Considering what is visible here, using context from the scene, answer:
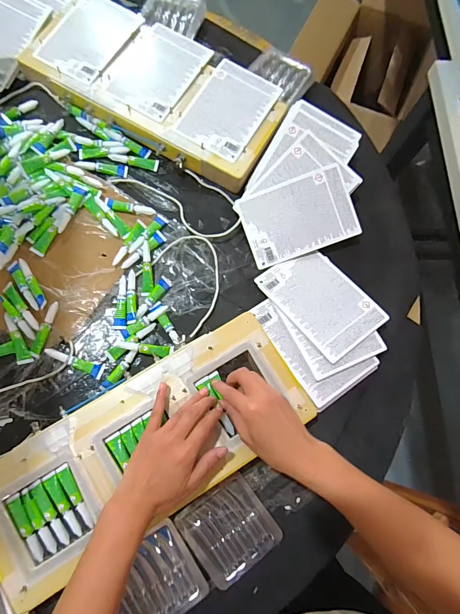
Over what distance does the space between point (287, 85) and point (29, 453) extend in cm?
71.4

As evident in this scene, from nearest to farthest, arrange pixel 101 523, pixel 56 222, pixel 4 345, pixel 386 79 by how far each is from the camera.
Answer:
pixel 101 523 < pixel 4 345 < pixel 56 222 < pixel 386 79

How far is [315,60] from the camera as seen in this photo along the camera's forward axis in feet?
3.67

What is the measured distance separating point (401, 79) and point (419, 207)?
0.67 meters

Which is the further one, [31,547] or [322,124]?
[322,124]

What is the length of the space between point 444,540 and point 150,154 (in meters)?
0.64

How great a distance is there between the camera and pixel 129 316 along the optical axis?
18.50 inches

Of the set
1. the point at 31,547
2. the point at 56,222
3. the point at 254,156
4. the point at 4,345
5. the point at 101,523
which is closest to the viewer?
the point at 101,523

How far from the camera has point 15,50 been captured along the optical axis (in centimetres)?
58.4

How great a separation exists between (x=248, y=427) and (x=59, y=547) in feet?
0.89

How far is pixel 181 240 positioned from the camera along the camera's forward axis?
20.72 inches

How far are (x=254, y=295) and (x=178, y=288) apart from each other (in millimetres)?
117

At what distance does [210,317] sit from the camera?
491 millimetres

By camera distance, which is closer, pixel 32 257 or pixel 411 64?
pixel 32 257

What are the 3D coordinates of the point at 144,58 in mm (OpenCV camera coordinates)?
(-147, -407, 577)

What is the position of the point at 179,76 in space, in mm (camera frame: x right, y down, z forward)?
(-86, -369, 568)

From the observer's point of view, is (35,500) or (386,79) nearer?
(35,500)

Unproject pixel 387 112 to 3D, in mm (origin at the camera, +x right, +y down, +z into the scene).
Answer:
(502, -619, 1180)

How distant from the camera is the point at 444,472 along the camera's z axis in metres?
1.22

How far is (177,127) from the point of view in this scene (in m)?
0.54

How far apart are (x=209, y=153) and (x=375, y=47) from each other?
119.4cm

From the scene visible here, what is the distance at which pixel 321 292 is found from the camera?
0.51m

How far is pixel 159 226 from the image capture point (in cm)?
52.4
